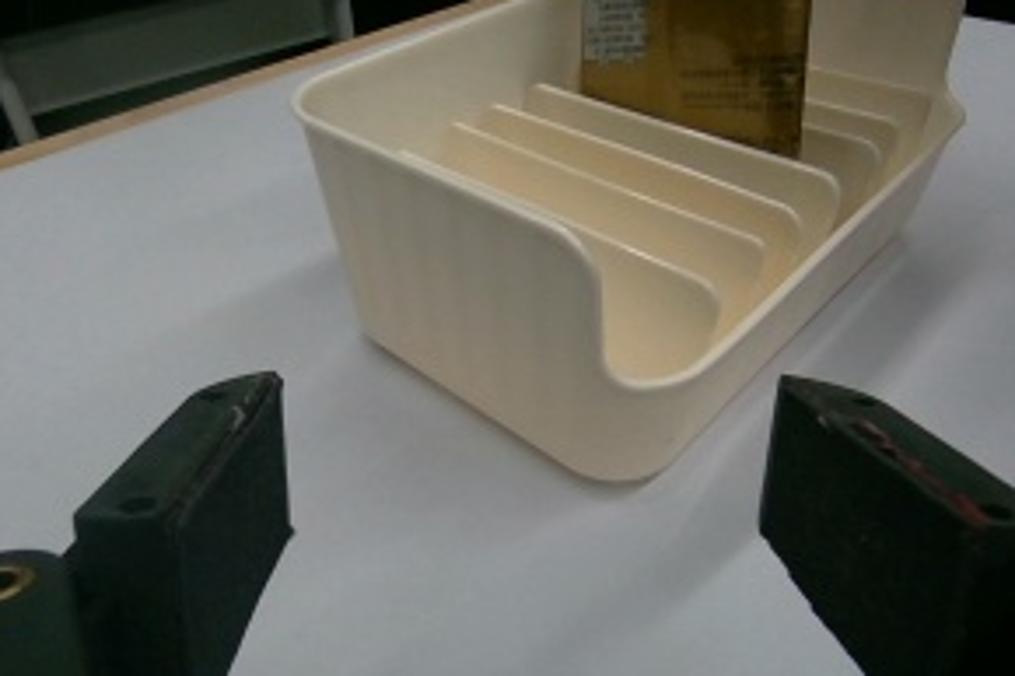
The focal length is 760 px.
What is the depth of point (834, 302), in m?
0.29
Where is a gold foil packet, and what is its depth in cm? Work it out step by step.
Pixel: (694, 22)
Opposite edges: (583, 42), (803, 59)
Size in the image = sqrt((803 - 583)^2 + (59 - 42)^2) = 221 px
Actual size ≈ 9.2 cm
Distance from the camera = focal length * actual size / size in the image = 760 * 9.2 / 221 = 31.6 cm
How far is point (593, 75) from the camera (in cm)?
33.7
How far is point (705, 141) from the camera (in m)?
0.29
